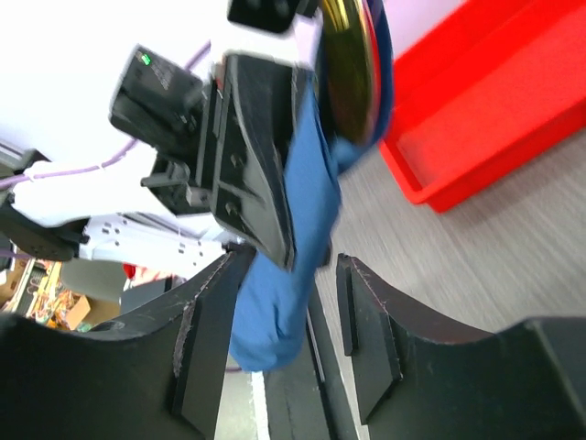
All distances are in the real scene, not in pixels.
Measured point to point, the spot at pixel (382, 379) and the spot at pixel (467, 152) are 535 millimetres apart.
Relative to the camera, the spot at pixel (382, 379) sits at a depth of 80 millimetres.
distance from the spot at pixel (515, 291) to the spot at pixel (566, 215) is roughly 105 millimetres
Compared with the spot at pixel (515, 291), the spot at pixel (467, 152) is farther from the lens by 128 millimetres.
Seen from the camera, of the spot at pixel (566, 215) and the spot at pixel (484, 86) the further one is the spot at pixel (484, 86).
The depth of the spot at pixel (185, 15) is 562 millimetres.
